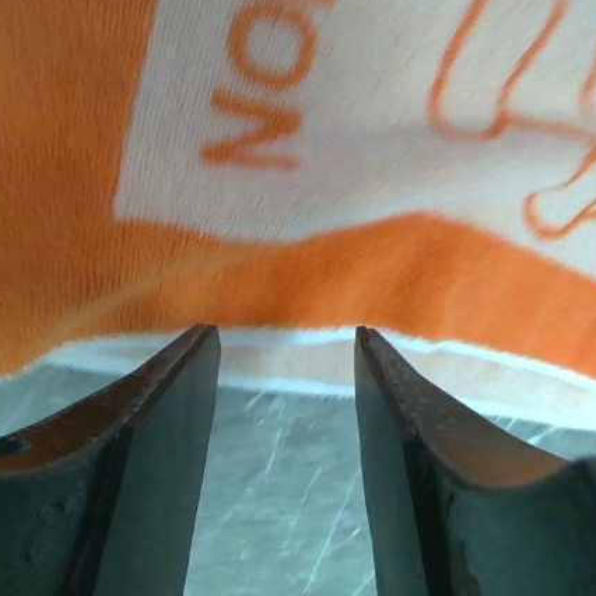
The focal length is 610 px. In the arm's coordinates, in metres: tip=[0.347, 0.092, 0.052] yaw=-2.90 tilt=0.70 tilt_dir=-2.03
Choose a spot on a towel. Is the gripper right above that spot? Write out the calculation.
Towel: pixel (283, 133)
Going straight down, the gripper lands at: (220, 272)
Error right in the image ≈ 0.024 m
Error up in the image ≈ 0.040 m
Image right, in the arm's axes = (cos(yaw), sin(yaw)) = (cos(-2.90), sin(-2.90)) = (-0.971, -0.239)
Image up, in the arm's axes = (-sin(yaw), cos(yaw)) = (0.239, -0.971)
Move = error right × image right + error up × image up = 0.024 × (-0.971, -0.239) + 0.040 × (0.239, -0.971) = (-0.014, -0.045) m
Goal = tip + move = (0.347, 0.092) + (-0.014, -0.045) = (0.333, 0.047) m
Distance to move = √((-0.014)² + (-0.045)²) = 0.047 m
Lined up (within 0.02 m)? 0.047 ≥ 0.02, so no
